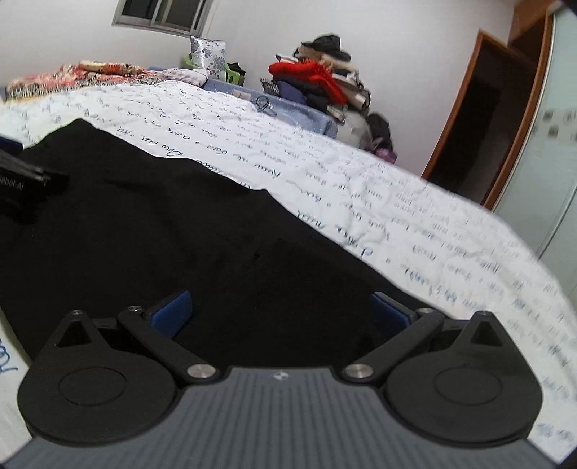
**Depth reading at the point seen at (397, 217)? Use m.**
0.36 meters, roughly.

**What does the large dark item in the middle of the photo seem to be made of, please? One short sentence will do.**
It seems to be made of soft black fabric.

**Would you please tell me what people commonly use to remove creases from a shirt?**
A clothes iron

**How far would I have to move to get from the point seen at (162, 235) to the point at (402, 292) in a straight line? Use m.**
Roughly 0.19 meters in a straight line.

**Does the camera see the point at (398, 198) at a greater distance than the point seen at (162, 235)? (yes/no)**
yes

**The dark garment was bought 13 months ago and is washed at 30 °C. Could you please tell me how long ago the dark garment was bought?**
13 months ago

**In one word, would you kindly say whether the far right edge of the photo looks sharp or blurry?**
Blurry

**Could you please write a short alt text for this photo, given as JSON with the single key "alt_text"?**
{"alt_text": "A dark garment spread over a pale patterned cover, with a pile of folded cloth in the background and black gripper parts at the bottom edge."}

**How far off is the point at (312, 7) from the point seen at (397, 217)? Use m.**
It's about 3.04 meters.

